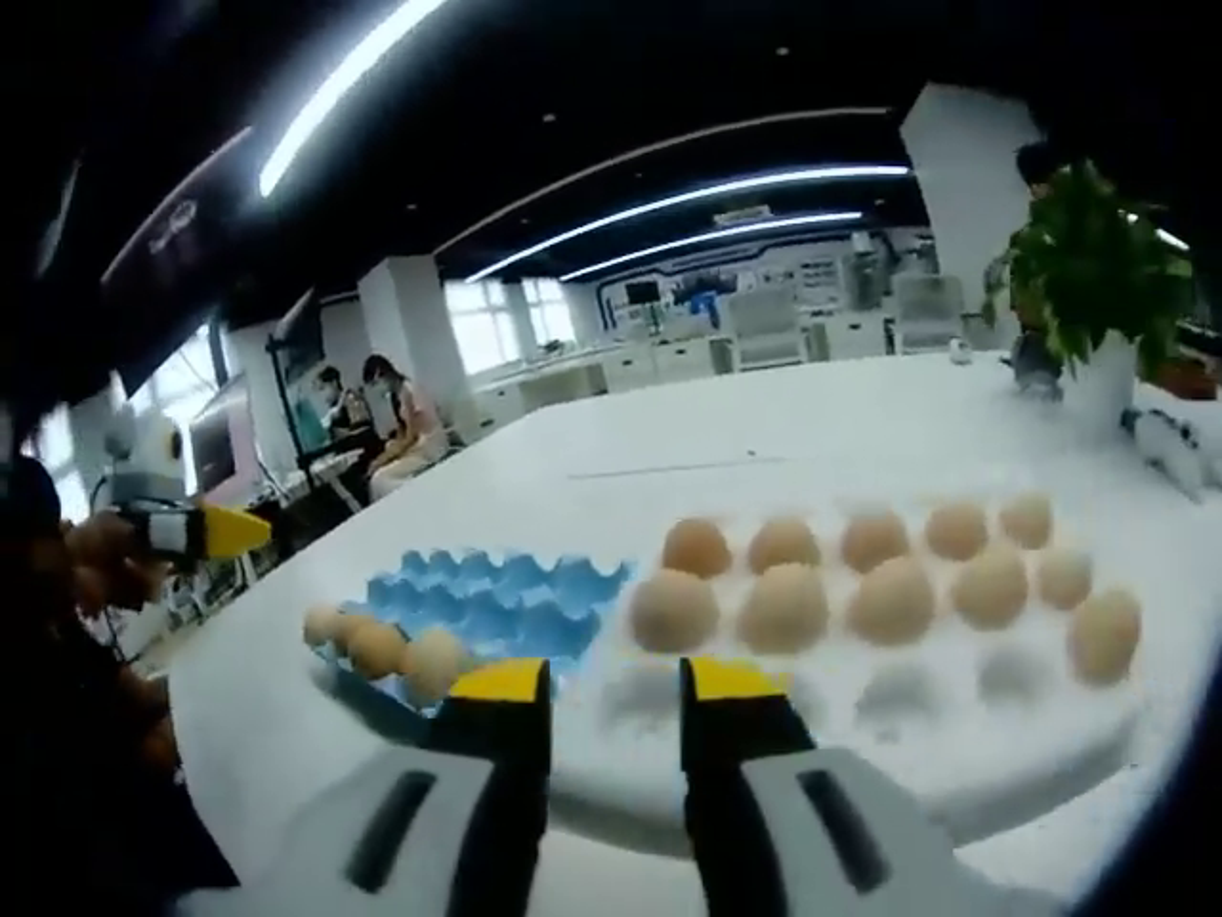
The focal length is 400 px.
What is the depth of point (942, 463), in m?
0.289
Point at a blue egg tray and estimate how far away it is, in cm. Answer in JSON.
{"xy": [516, 606], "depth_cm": 23.1}
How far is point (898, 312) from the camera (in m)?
1.917
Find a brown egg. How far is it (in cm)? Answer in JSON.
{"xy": [694, 549], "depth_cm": 21.7}
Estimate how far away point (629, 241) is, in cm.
561.6
